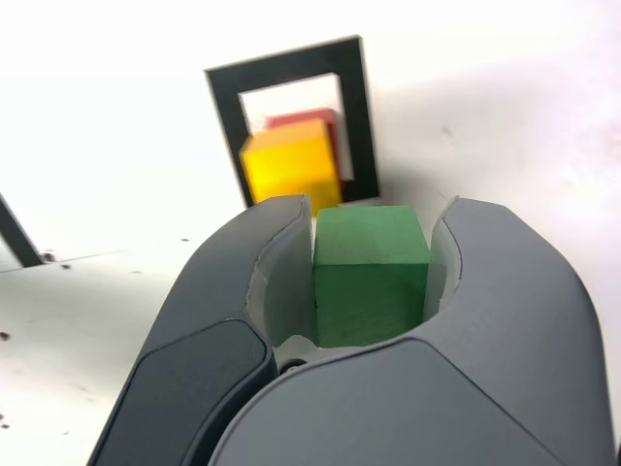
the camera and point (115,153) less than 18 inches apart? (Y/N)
Y

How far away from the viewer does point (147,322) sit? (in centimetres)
32.7 centimetres

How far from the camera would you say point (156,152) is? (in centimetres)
25.7 centimetres

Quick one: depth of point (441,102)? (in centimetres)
24.2 centimetres

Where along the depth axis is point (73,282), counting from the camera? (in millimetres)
307 millimetres

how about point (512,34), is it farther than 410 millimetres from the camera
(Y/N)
N

